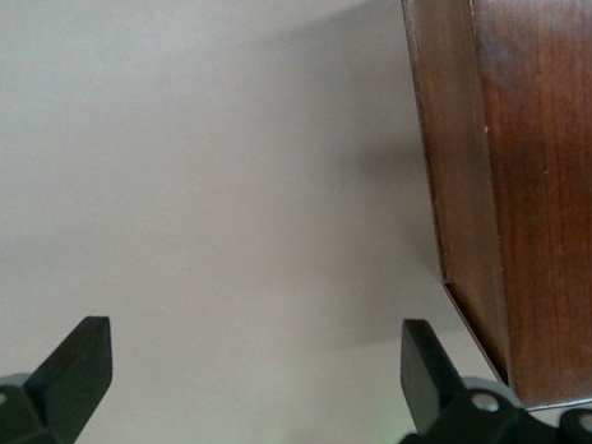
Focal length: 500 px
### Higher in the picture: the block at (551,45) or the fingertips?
the block at (551,45)

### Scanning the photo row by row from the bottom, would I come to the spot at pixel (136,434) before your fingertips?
yes

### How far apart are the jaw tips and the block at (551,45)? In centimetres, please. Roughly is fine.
28 cm

